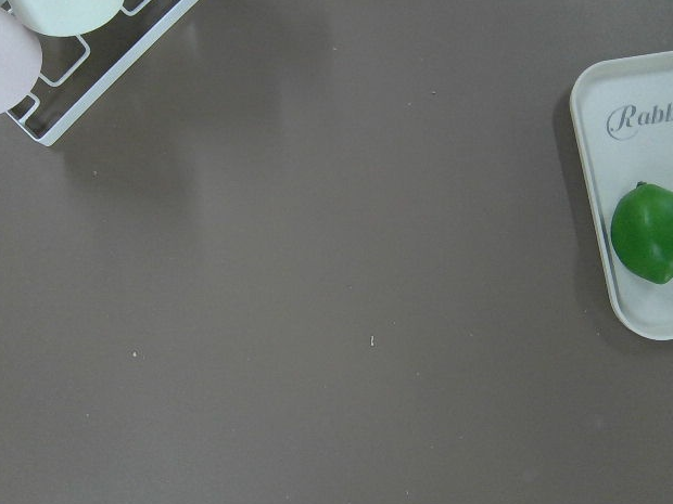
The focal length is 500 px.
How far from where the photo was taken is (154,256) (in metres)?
0.41

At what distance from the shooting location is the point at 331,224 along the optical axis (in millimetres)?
407

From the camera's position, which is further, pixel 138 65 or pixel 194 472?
pixel 138 65

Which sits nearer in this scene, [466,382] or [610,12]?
[466,382]

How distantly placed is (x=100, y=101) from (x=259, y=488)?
341 mm

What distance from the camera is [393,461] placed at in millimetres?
385

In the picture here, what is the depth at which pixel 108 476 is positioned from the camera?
1.282 feet

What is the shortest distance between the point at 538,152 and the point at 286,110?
0.21 metres

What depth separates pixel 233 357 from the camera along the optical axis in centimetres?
39.8

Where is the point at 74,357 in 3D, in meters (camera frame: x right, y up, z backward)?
(-0.209, -0.084, -0.402)

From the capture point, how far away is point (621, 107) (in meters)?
0.41

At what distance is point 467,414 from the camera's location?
1.270 feet

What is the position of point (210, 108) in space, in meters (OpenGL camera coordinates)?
(-0.105, 0.120, -0.421)

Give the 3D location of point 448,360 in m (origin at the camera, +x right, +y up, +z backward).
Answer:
(0.087, -0.084, -0.392)

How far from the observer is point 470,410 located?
387 millimetres

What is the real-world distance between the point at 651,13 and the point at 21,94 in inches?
19.26

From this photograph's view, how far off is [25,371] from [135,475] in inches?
4.79

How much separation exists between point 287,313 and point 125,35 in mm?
274

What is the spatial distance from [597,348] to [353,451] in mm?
204

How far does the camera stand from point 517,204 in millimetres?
404

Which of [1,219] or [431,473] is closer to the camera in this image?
[431,473]
